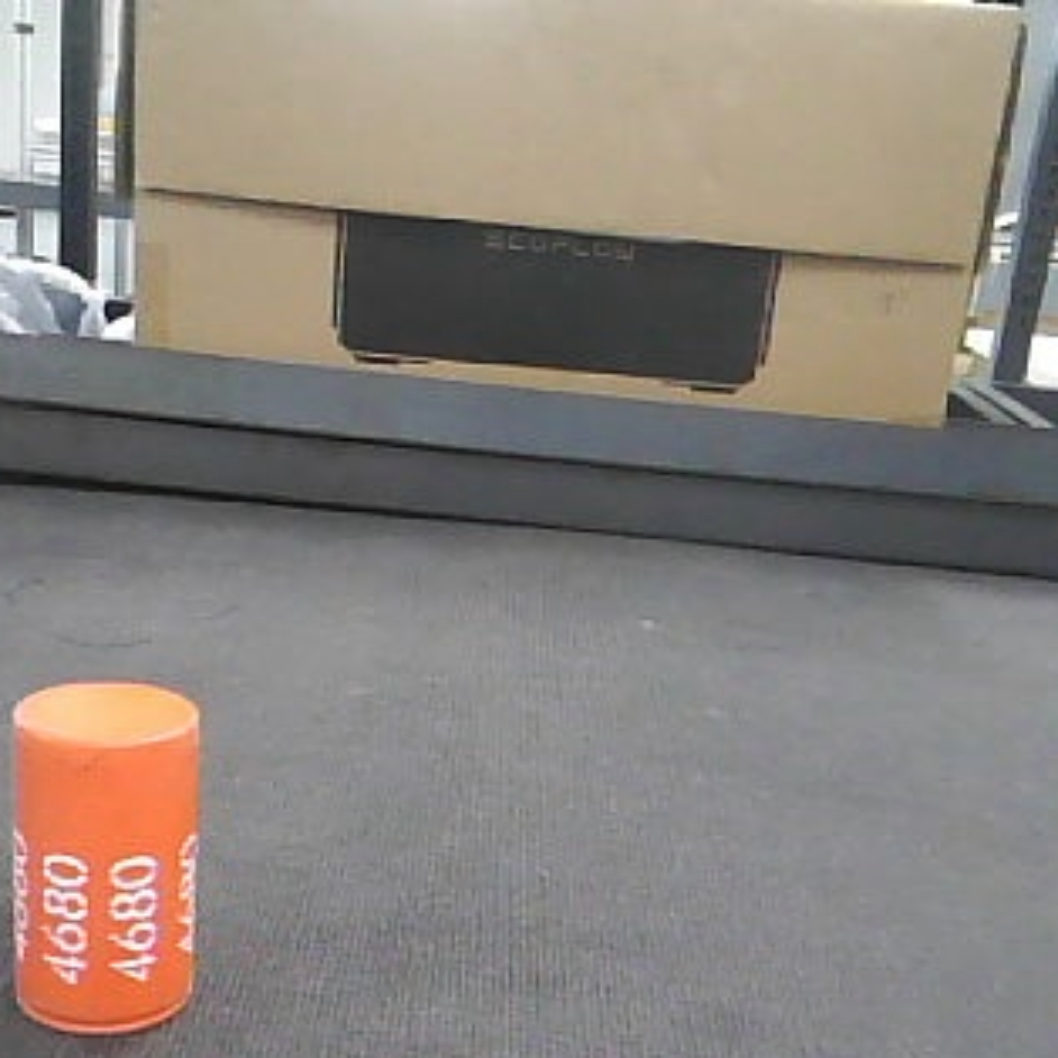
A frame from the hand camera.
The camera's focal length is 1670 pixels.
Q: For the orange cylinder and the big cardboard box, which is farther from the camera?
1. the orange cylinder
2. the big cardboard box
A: 2
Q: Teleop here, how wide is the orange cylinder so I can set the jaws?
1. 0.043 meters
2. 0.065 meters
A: 1
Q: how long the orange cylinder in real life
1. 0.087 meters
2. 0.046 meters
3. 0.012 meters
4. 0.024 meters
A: 1
